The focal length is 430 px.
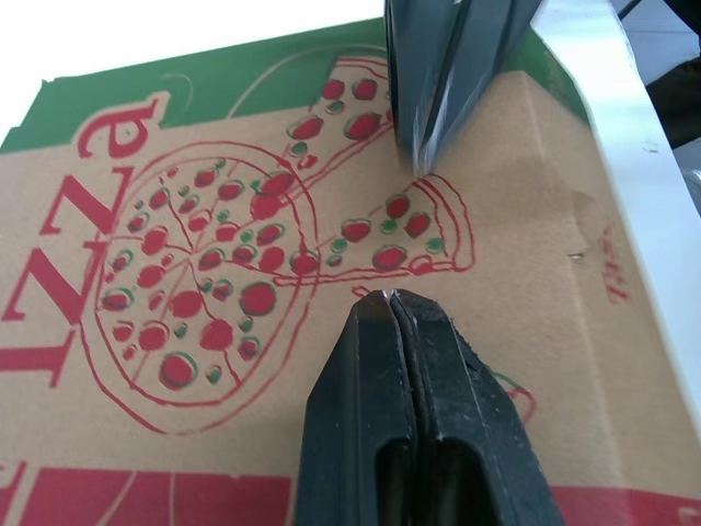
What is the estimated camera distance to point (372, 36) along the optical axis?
162mm

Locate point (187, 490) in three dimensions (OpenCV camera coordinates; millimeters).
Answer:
(-37, 51, 98)

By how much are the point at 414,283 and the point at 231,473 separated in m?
0.061

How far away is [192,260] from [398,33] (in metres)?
0.086

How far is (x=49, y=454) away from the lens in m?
0.111

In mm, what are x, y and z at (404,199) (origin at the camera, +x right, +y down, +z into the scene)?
(15, -18, 122)

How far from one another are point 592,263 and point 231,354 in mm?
92

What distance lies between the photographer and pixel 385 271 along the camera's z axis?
4.43 inches

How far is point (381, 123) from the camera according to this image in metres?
0.139

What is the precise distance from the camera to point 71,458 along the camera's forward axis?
4.28 inches

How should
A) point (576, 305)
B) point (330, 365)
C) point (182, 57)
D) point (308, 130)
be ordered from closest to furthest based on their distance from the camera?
1. point (330, 365)
2. point (576, 305)
3. point (308, 130)
4. point (182, 57)

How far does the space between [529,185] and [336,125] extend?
2.57 inches

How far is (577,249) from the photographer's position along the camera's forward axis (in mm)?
102

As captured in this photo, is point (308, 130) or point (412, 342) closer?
point (412, 342)

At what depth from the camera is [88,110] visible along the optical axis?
184 millimetres

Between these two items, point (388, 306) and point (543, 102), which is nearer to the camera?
point (388, 306)

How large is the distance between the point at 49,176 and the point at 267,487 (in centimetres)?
15.0

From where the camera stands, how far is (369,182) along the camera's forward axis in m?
0.128

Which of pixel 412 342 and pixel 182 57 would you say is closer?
pixel 412 342

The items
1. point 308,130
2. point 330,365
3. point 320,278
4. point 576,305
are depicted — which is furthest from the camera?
point 308,130

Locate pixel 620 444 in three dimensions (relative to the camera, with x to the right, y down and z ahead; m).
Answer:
(0.051, 0.034, 0.081)

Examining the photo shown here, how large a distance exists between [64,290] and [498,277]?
132mm

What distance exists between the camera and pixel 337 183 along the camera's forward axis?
0.431 feet
